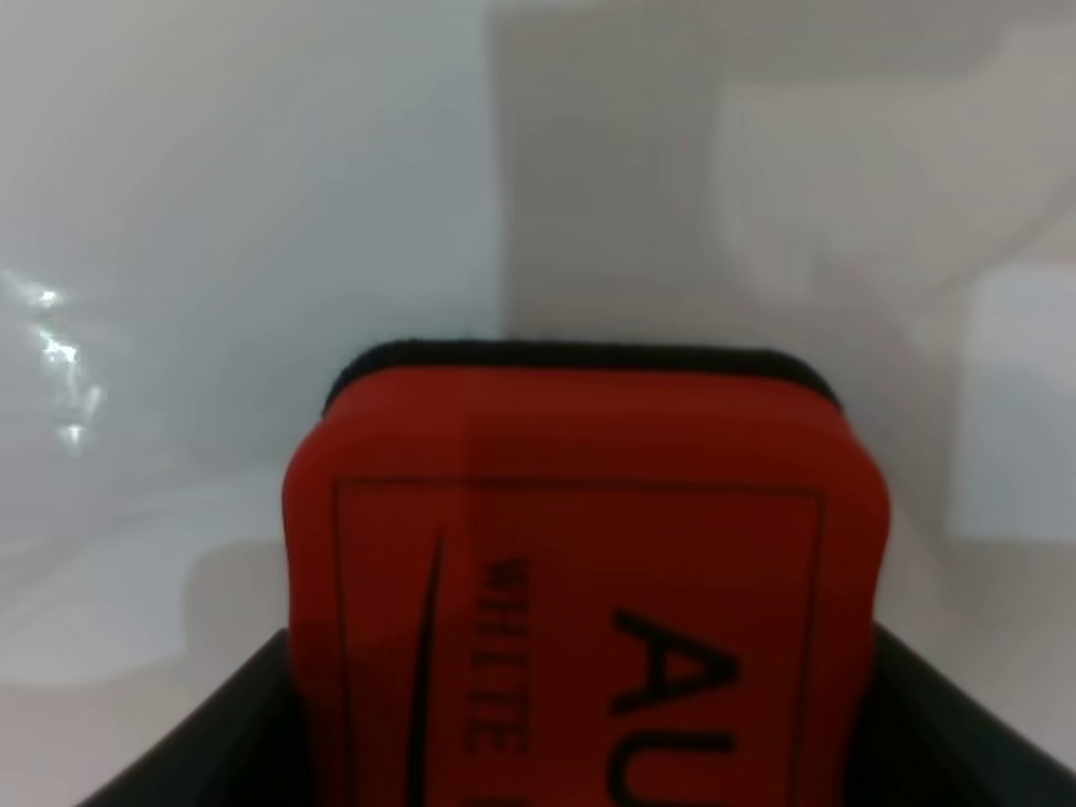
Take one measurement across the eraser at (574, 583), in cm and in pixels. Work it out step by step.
Actual size ≈ 5.3 cm
Opposite edges: (290, 583), (876, 583)
Size in the image = 876 - 290 = 586 px
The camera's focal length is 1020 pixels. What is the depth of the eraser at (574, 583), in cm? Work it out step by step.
Depth = focal length · actual size / size in the image = 1020 · 5.3 / 586 = 9.2 cm
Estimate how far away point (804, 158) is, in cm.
9.7
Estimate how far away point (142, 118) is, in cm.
9.7
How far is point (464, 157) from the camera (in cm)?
9.7
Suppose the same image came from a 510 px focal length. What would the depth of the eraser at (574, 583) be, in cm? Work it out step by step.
Depth = focal length · actual size / size in the image = 510 · 5.3 / 586 = 4.6 cm
